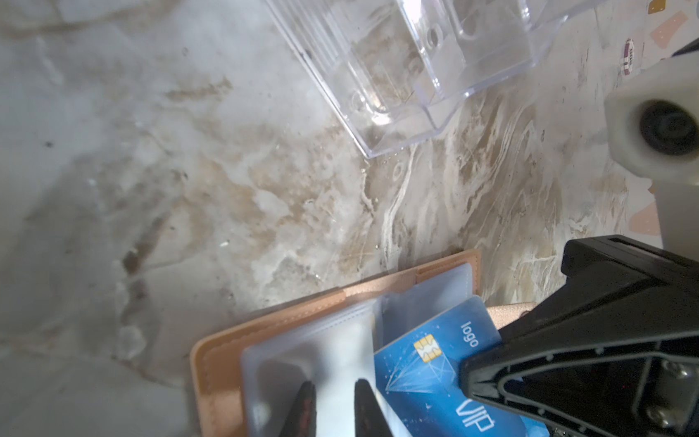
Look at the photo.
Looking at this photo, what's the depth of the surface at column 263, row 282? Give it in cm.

9.3 cm.

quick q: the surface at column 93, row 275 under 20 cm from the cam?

Yes.

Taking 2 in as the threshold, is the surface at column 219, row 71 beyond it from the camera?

Yes.

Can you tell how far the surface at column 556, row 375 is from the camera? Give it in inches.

5.1 in.

